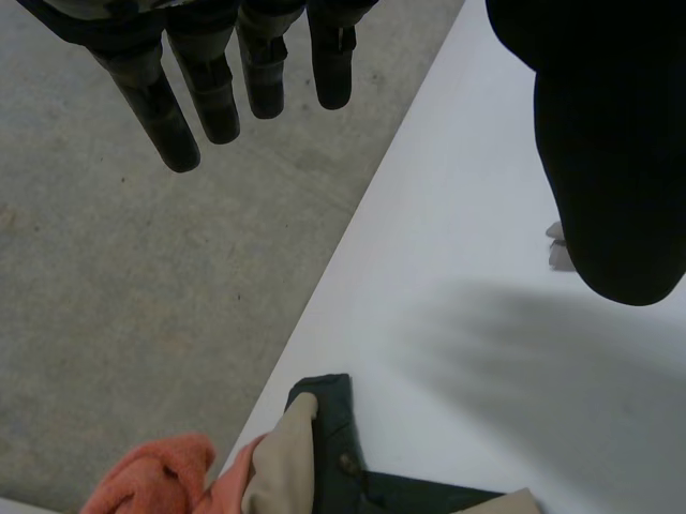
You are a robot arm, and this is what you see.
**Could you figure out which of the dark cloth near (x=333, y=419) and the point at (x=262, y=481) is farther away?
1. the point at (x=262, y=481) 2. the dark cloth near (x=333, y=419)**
2. the dark cloth near (x=333, y=419)

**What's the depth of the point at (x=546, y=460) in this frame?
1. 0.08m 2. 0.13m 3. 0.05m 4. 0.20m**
4. 0.20m

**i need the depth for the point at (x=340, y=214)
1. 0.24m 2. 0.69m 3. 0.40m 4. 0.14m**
2. 0.69m

